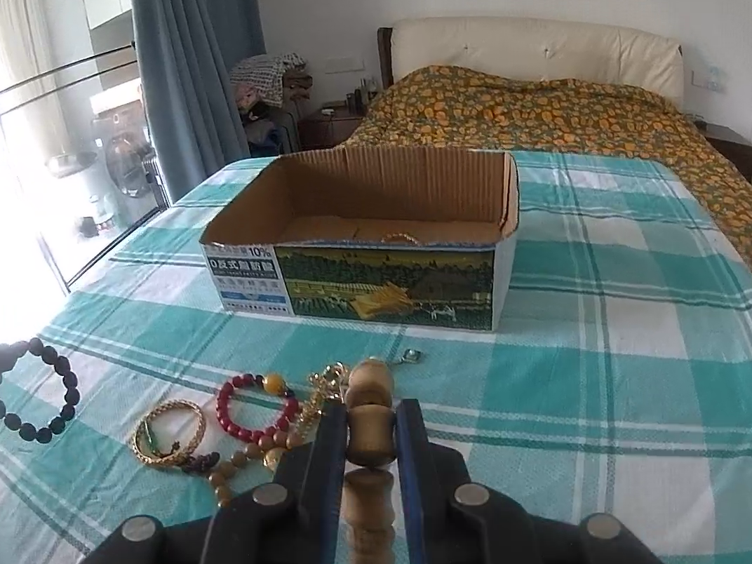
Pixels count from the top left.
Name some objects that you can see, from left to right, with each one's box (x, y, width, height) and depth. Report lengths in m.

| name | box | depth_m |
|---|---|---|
| gold bangle bracelet | [128, 400, 78, 68] | 0.296 |
| cardboard box | [201, 147, 318, 183] | 0.492 |
| red bead bracelet | [216, 372, 84, 74] | 0.322 |
| brown wooden nightstand | [298, 101, 65, 49] | 2.428 |
| cream leather headboard | [391, 16, 293, 91] | 1.880 |

